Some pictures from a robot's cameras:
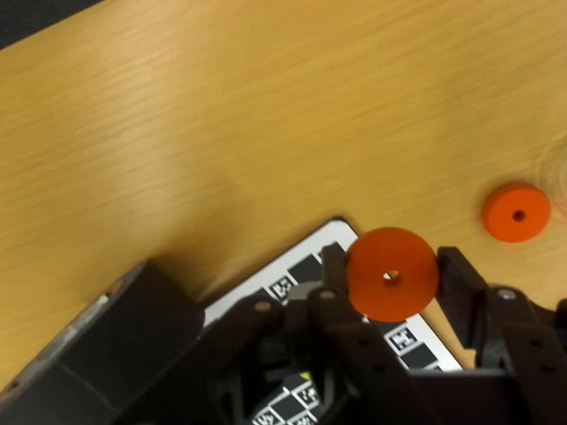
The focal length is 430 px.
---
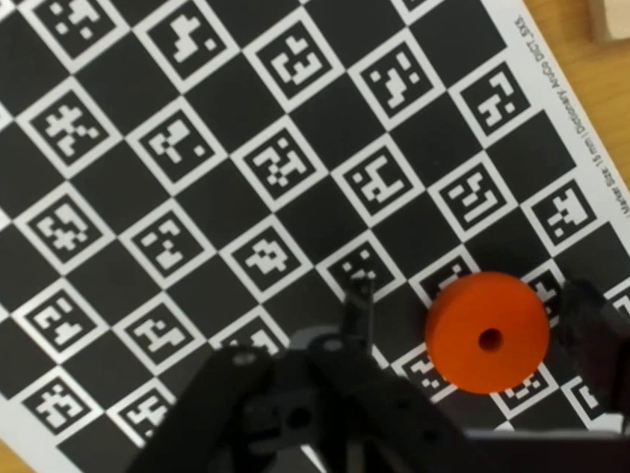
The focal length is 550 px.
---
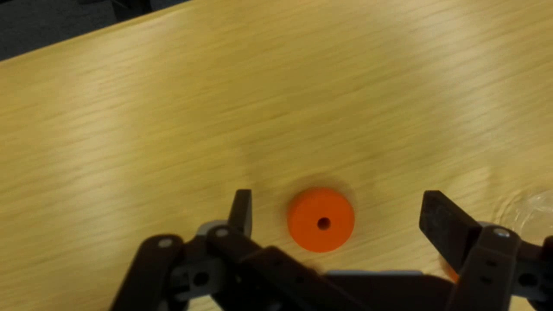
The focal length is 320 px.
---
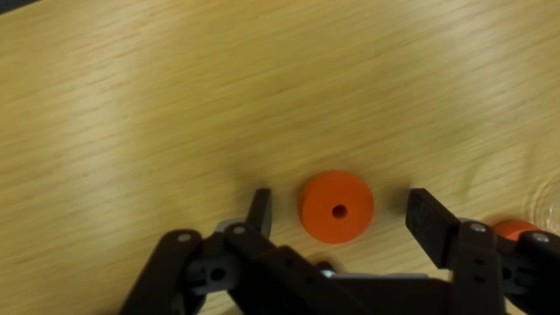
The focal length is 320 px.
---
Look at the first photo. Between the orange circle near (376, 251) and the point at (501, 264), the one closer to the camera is the orange circle near (376, 251).
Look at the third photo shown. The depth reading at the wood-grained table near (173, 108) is 6.5 in.
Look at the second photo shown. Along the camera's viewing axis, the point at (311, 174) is 6.1 in out.
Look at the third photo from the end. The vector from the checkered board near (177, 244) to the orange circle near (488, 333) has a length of 3.7 in.
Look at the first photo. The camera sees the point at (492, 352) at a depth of 4.2 in.
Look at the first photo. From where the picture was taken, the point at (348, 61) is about 9.2 in away.
